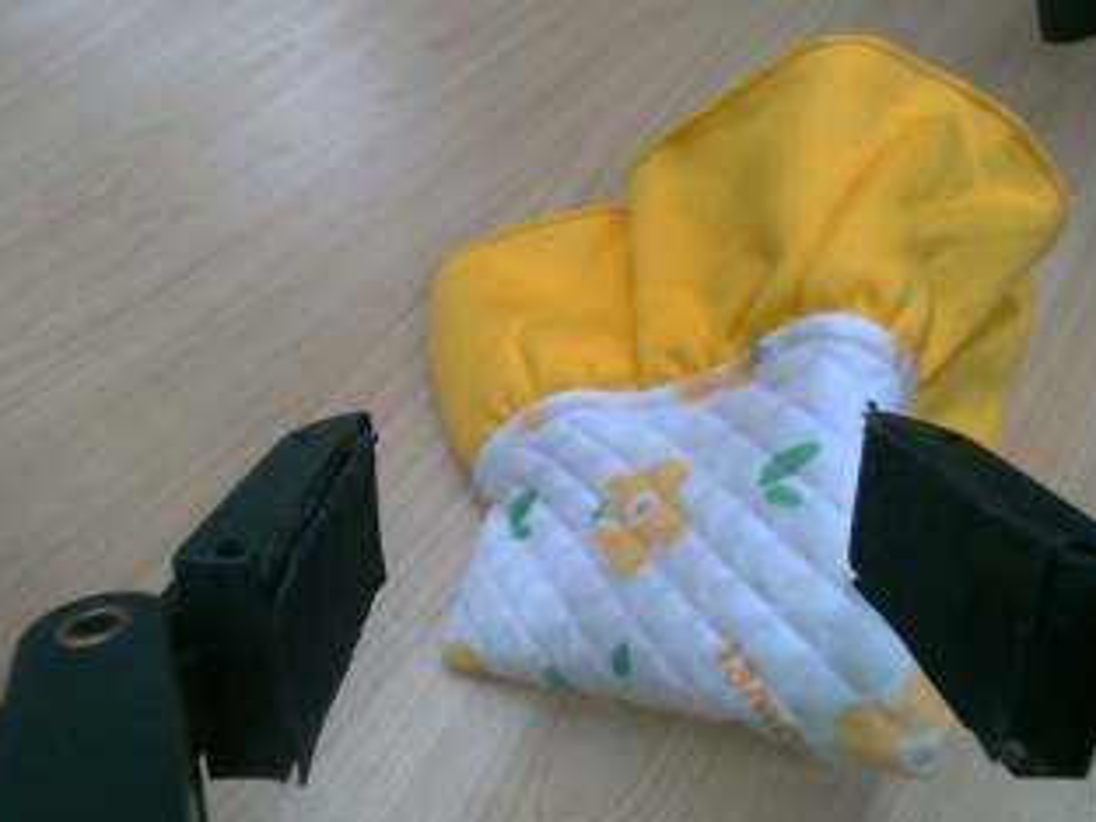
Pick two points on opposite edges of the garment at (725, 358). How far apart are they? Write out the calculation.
Real span ≈ 15.7 cm
Edge pixels: (646, 702), (795, 54)
Span in pixels = √((795 - 646)² + (702 - 54)²) = 665 px
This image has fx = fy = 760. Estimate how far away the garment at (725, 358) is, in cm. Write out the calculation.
Distance from the camera = focal length · real span / span in pixels = 760 · 15.7 / 665 = 17.9 cm
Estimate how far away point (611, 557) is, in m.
0.174
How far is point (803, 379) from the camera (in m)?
0.157
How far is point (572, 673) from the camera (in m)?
0.177
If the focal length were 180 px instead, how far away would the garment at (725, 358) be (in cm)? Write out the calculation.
Distance from the camera = focal length · real span / span in pixels = 180 · 15.7 / 665 = 4.2 cm
